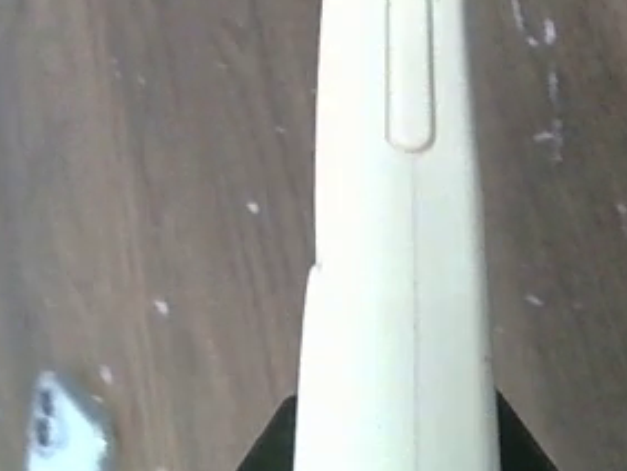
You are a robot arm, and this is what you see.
Work out how far the spot at pixel (445, 58) is from the camera's viewpoint. In inches, please. Return JSON. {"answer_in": 2.7}
Give the 3D distance separating the spot at pixel (445, 58) and the spot at pixel (185, 338). In inches, please. Return JSON. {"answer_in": 13.7}
Depth estimate for the spot at pixel (147, 67), please. In inches, please. Return JSON. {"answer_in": 16.4}
